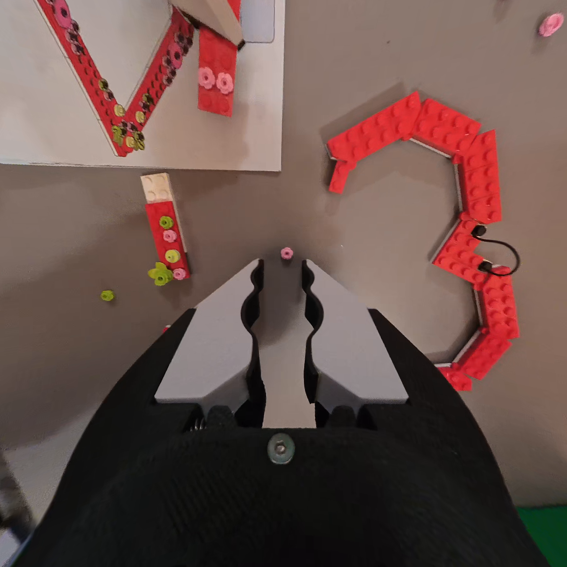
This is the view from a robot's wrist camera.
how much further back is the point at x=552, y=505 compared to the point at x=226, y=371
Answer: 141 mm.
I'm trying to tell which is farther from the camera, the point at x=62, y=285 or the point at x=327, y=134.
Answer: The point at x=62, y=285.
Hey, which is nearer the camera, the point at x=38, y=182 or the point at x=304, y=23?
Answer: The point at x=304, y=23.
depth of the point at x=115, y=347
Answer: 179 mm.
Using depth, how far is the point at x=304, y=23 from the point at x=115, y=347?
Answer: 233 mm.
